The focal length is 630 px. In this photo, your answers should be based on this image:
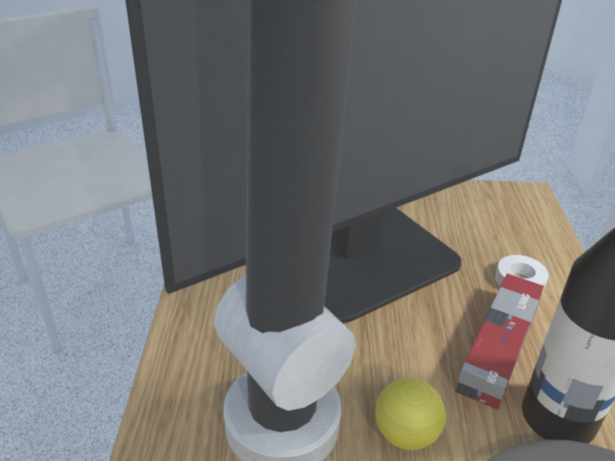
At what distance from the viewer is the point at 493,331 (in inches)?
27.25

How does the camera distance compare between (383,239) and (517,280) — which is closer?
(517,280)

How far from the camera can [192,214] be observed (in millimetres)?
632

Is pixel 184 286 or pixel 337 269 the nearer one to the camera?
pixel 184 286

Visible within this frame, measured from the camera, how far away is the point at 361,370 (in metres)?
0.689

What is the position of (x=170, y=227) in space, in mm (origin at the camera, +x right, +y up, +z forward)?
(-136, 3, 624)

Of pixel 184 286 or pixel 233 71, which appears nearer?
pixel 233 71

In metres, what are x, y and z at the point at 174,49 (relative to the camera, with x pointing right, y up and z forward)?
(-0.112, 0.152, 0.529)

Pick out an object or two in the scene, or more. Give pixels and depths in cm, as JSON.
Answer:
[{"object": "box", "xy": [500, 341], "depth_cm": 68.0}, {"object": "monitor", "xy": [399, 135], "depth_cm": 74.6}, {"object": "ball", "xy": [410, 413], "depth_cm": 57.3}]

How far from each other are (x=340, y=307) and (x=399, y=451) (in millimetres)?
196

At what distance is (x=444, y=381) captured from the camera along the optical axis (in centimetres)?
68.1

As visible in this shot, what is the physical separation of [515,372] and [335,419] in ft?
0.746

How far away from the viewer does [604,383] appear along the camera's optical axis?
56.2 cm

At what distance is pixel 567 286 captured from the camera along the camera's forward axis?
21.72 inches

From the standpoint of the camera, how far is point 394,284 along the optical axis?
791 millimetres

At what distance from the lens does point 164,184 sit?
59.4 centimetres

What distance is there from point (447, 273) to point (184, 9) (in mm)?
476

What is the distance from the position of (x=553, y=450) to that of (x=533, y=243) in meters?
0.356
